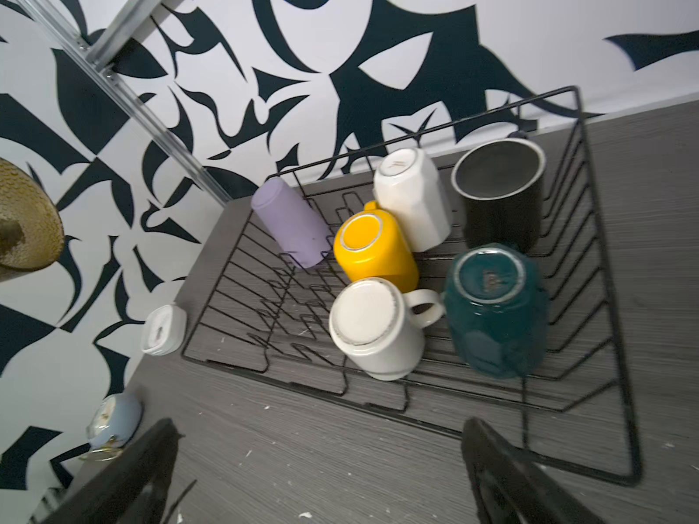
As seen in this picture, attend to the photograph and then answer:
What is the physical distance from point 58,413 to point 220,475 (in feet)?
1.47

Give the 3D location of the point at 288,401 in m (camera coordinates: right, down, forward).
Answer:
(-0.087, 0.185, 0.407)

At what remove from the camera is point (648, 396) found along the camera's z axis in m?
0.27

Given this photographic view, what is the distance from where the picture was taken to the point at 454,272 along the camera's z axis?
24.6 centimetres

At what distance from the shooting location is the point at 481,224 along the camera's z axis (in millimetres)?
319

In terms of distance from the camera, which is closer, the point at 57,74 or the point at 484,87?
the point at 484,87

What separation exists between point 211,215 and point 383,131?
1.878 ft

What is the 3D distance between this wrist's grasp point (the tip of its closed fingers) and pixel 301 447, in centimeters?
32.4

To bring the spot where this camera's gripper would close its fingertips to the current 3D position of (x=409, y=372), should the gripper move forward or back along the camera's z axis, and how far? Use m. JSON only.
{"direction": "forward", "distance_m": 0.238}

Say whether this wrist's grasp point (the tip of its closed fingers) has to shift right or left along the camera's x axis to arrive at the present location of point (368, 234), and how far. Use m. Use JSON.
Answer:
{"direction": "right", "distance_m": 0.030}

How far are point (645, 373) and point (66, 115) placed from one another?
0.98 m

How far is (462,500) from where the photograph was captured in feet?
0.91

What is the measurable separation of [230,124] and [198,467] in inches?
25.16

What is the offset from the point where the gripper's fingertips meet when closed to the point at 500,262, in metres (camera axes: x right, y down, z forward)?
(0.124, -0.051, 0.143)

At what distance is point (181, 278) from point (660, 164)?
0.93 m

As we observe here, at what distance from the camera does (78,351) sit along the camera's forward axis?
1.894ft

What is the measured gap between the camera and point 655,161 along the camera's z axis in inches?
14.75

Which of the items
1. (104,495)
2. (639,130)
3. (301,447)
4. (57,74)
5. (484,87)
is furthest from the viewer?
(57,74)

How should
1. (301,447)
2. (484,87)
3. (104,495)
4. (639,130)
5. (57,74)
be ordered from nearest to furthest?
(104,495), (301,447), (639,130), (484,87), (57,74)

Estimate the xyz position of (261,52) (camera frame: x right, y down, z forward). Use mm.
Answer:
(-159, -352, 515)

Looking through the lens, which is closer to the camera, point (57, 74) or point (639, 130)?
point (639, 130)

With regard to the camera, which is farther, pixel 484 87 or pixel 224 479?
pixel 484 87

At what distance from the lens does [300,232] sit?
1.473 feet

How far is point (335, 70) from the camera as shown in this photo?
1.674ft

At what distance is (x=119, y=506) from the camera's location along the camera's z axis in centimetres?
6.1

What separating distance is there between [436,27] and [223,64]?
15.29 inches

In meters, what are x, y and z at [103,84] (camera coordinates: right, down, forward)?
(-0.556, -0.378, 0.613)
